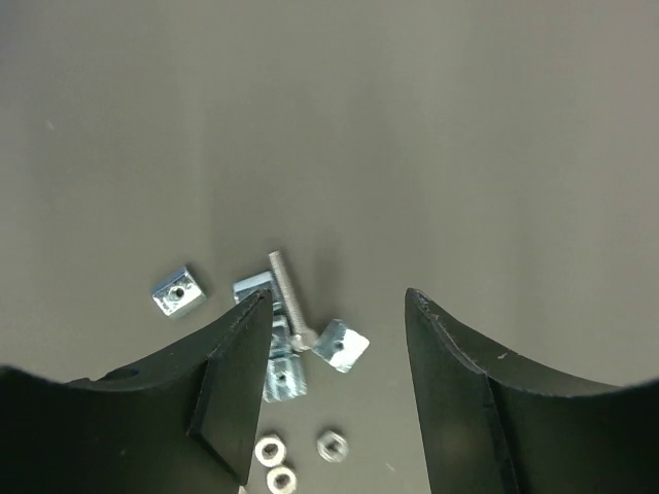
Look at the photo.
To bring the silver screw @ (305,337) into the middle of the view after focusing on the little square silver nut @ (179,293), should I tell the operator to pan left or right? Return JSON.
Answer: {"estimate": "right"}
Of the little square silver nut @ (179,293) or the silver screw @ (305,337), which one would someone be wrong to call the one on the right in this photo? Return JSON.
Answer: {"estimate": "the little square silver nut"}
